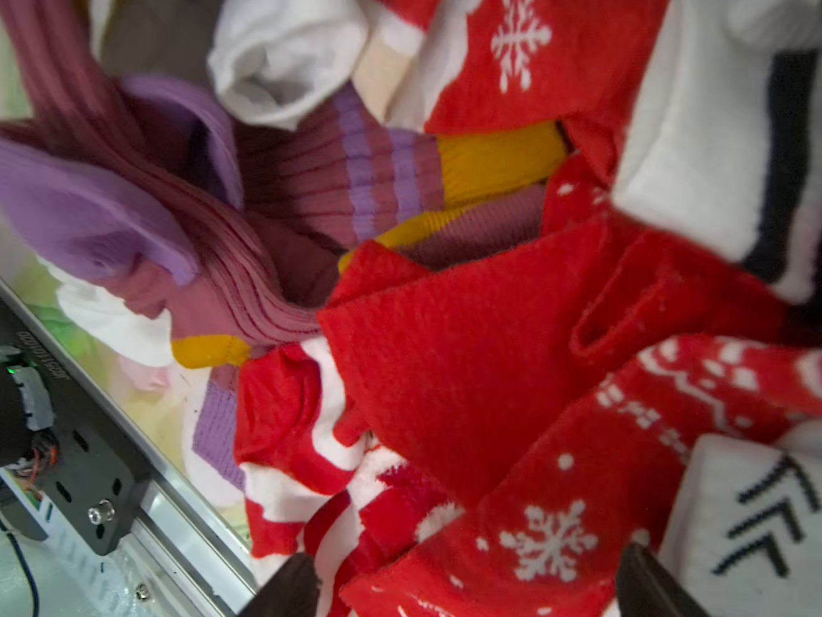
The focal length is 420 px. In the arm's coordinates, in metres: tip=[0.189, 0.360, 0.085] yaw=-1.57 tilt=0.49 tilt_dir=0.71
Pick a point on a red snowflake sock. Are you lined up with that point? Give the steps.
Red snowflake sock: pixel (545, 552)
Where the gripper would land: (475, 552)
Offset right in the picture ≈ 0.017 m
Offset up in the picture ≈ 0.002 m
Picture right, in the arm's axes = (cos(yaw), sin(yaw)) = (cos(-1.57), sin(-1.57)) = (0.001, -1.000)
Picture up, in the arm's axes = (-sin(yaw), cos(yaw)) = (1.000, 0.001)
Move = offset right × picture right + offset up × picture up = 0.017 × (0.001, -1.000) + 0.002 × (1.000, 0.001) = (0.002, -0.017) m
New position = tip + move = (0.189, 0.360) + (0.002, -0.017) = (0.191, 0.343) m
Distance to move = √(0.002² + (-0.017)²) = 0.017 m
Lined up (within 0.02 m)? 0.017 < 0.02, so yes
